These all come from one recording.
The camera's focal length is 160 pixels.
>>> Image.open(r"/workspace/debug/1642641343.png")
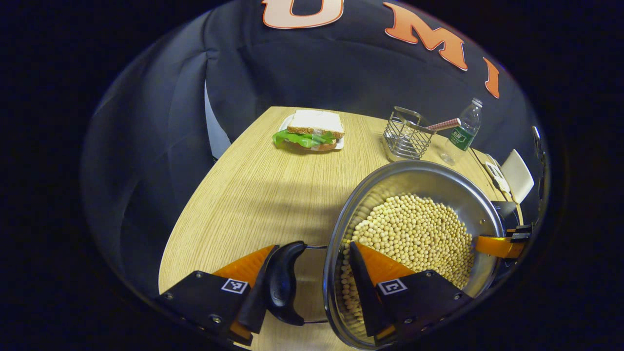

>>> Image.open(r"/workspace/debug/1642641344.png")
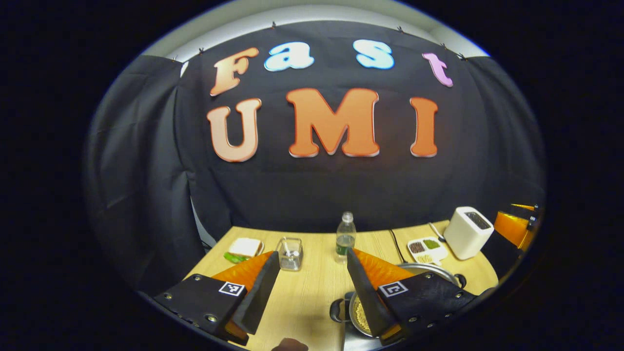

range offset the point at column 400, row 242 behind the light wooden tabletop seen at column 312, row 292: 0.159 m
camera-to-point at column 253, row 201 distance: 0.746 m
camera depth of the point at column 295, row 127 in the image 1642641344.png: 0.591 m
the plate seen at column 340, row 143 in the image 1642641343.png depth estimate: 0.314 m
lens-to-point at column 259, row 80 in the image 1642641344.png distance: 0.517 m
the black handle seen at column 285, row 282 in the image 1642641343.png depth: 0.090 m
